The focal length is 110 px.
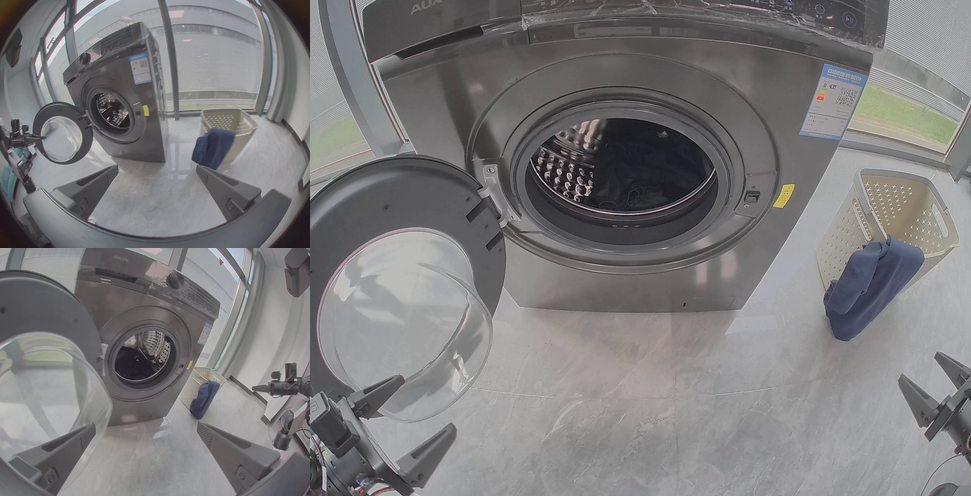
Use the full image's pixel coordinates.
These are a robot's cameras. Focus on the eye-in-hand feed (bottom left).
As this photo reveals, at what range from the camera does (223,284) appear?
4.148 feet

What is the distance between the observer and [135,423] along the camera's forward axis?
68.9 centimetres

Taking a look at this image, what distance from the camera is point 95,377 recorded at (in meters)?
0.201

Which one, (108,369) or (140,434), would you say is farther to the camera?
(140,434)

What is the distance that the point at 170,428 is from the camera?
74.9 cm

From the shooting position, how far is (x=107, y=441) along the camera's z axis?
518 mm

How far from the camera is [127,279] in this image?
23.8 cm

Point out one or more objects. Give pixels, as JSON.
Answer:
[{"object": "open door", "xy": [24, 349]}]

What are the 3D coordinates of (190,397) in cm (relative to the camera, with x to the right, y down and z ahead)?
(32.0, 23.4, 95.9)

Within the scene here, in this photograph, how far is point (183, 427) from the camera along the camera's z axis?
0.788 metres

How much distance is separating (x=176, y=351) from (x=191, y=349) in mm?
90

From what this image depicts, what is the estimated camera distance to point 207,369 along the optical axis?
113.6cm

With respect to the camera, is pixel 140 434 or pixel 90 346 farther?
pixel 140 434

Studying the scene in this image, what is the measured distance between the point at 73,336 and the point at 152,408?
1.920 feet

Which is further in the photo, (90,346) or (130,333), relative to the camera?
(130,333)

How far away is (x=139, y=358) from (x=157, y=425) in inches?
19.70

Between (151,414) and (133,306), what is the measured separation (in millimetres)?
621

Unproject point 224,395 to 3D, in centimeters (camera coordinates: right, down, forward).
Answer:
(104.8, 35.5, 146.3)
